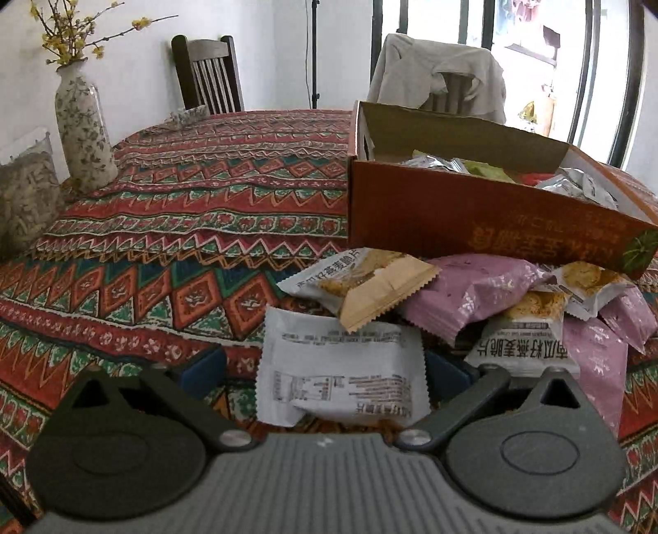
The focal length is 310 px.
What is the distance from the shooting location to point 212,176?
0.328 m

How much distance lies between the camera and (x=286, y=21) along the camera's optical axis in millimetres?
1337

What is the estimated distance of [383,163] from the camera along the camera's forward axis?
6.82 inches

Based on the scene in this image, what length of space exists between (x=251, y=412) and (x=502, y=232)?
0.195 m

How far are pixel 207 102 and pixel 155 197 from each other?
676 mm

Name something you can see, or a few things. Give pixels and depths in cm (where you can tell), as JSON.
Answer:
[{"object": "jar", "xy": [25, 197]}, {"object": "open orange cardboard box", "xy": [473, 222], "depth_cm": 19.0}, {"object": "flowered vase", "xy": [84, 132], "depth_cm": 27.5}, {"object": "white packet", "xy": [341, 370], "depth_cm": 13.6}]

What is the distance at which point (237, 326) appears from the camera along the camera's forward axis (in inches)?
6.70

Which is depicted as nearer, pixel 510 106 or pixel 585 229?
pixel 585 229

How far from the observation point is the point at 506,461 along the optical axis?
0.151ft

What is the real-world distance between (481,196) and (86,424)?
218 mm

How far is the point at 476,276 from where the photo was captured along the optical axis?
0.142 m

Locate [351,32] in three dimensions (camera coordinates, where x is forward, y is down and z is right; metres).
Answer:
(1.395, -1.424, 0.148)

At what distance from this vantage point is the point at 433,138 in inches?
14.08

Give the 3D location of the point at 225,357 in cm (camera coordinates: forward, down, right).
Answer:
(12.9, 3.7, -4.5)

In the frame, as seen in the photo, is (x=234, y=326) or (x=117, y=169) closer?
(x=234, y=326)

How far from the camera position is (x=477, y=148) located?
0.354 metres

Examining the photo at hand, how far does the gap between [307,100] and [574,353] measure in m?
1.882

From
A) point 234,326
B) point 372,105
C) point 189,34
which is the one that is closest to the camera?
point 234,326
